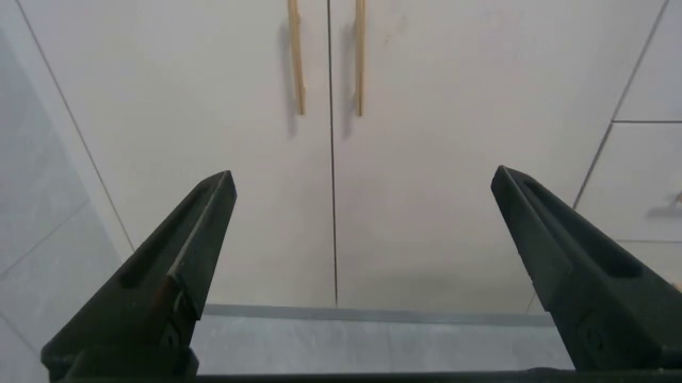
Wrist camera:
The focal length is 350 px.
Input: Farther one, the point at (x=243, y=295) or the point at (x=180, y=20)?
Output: point at (x=243, y=295)
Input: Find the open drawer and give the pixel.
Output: no open drawer in view
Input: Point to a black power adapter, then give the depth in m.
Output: not in the image
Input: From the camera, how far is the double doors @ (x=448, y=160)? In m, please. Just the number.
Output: 0.539
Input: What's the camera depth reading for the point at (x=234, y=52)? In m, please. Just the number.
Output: 0.463
